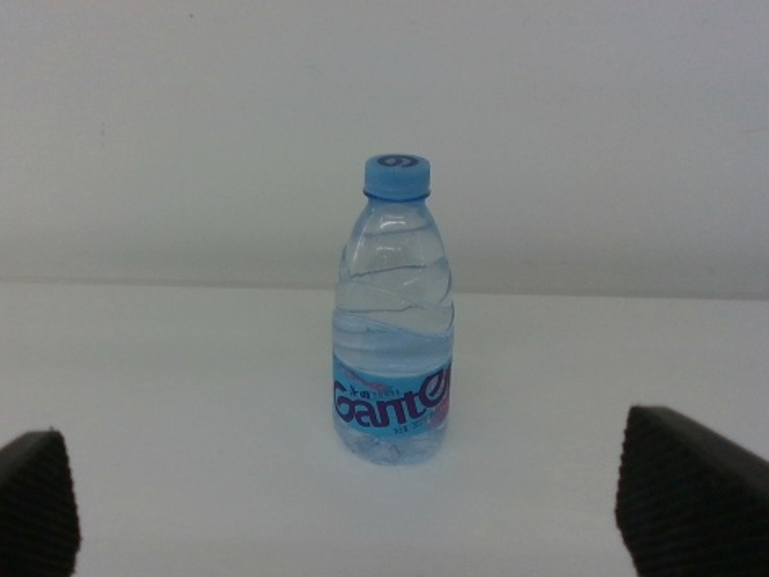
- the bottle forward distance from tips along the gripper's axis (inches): 9
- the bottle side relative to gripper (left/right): right
